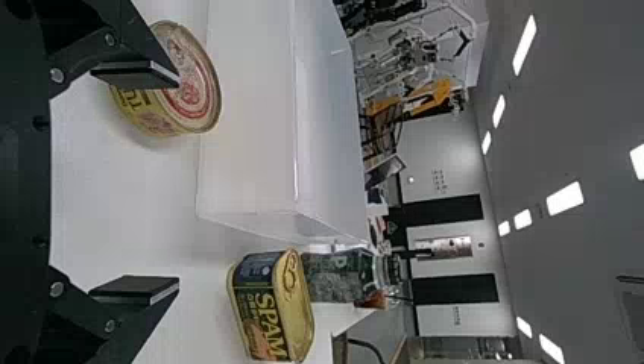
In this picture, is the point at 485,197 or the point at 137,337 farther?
the point at 485,197

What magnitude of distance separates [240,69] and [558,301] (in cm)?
456.5

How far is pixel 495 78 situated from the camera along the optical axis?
4487mm

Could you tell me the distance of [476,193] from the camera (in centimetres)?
502.4

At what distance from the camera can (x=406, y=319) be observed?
5.19 metres

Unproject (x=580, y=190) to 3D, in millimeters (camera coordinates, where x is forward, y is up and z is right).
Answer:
(3038, -92, 2358)

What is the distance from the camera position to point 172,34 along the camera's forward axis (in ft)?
0.71

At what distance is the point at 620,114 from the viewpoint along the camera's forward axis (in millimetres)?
2477

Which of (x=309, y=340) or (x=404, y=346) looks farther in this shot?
(x=404, y=346)

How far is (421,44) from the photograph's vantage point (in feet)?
11.46

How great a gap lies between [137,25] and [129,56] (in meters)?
0.01

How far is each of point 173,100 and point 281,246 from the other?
23.6cm

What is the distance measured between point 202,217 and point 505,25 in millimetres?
4857

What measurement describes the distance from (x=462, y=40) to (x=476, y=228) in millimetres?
2756

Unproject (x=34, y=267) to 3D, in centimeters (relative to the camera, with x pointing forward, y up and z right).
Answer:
(7.8, -2.1, -7.0)

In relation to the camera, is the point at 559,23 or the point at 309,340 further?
the point at 559,23

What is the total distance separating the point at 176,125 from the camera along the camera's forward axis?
212 mm

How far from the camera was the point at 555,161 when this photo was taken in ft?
11.12

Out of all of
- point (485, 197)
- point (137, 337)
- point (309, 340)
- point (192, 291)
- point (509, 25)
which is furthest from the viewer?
point (485, 197)

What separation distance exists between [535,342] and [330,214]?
509.4 cm

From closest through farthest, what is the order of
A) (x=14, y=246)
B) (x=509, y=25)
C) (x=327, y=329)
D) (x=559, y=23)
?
(x=14, y=246)
(x=327, y=329)
(x=559, y=23)
(x=509, y=25)

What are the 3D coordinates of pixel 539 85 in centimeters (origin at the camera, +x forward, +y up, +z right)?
(347.7, 101.0, 226.1)

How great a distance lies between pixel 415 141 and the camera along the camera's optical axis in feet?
17.18
